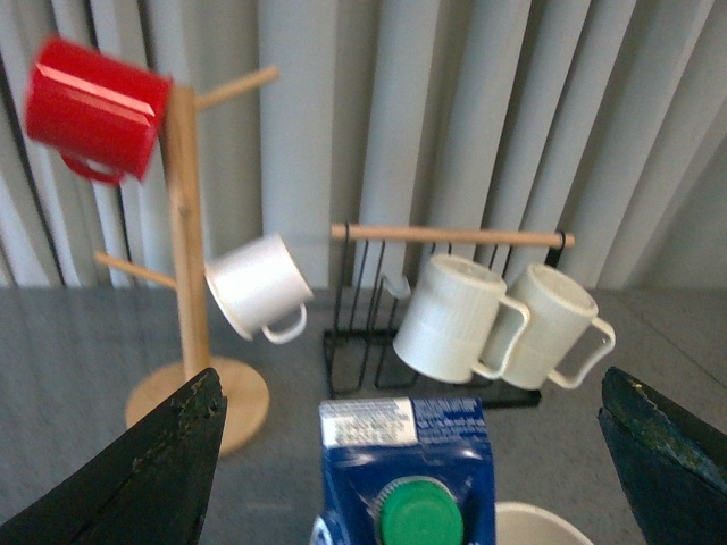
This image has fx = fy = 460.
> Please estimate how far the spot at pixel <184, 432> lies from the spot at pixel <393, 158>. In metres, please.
approx 0.521 metres
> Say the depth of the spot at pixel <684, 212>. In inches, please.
Somewhere near 29.2 inches.
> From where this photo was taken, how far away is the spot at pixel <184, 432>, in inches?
I'd say 3.1 inches.
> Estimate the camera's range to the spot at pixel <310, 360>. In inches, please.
Looks like 20.7 inches.
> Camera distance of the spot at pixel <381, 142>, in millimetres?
I'd say 560 millimetres.
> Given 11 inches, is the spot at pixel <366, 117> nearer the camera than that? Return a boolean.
False
